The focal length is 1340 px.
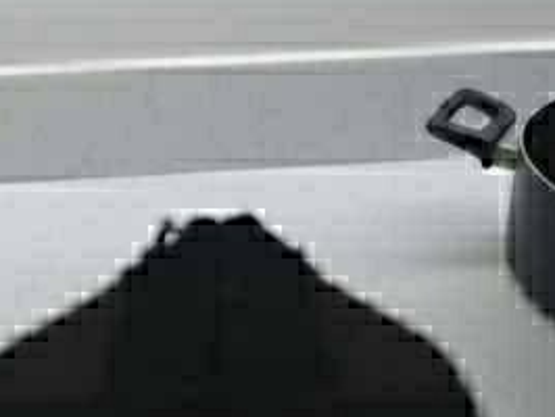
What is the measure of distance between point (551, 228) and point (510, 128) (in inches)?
3.81

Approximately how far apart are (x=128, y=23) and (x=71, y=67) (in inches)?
2.07

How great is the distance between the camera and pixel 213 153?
1012mm

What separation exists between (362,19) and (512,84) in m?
0.125

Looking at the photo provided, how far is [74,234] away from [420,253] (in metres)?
0.246

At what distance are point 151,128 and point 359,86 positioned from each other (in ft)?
0.523

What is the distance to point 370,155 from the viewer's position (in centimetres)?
102.8

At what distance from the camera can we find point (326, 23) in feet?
3.264

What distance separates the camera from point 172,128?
99.8 centimetres

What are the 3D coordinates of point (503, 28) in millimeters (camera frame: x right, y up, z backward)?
(172, 138, -1012)

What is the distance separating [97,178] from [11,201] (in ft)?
0.221

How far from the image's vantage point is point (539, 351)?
2.757ft

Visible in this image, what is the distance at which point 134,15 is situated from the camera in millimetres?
975

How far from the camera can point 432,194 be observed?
3.306 feet

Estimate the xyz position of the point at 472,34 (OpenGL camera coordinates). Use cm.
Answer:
(14.8, 13.3, -101.2)

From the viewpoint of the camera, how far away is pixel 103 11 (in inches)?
38.23

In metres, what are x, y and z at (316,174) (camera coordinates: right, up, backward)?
(0.030, 0.027, -1.031)

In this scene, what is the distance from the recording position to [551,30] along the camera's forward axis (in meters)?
1.017
